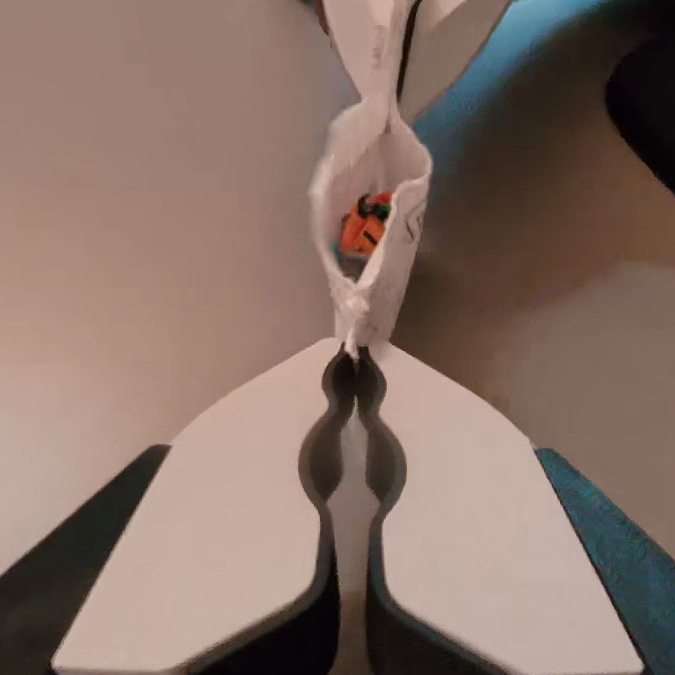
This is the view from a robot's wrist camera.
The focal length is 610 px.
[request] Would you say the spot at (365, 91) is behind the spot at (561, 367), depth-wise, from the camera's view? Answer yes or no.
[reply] no
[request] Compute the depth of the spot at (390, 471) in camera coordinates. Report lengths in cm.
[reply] 9.6 centimeters
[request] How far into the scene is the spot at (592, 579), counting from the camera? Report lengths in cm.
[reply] 7.0 centimeters
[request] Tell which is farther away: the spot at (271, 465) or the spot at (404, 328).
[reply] the spot at (404, 328)
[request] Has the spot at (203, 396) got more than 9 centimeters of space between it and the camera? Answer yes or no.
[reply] yes
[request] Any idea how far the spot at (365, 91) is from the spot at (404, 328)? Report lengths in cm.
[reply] 7.9 centimeters
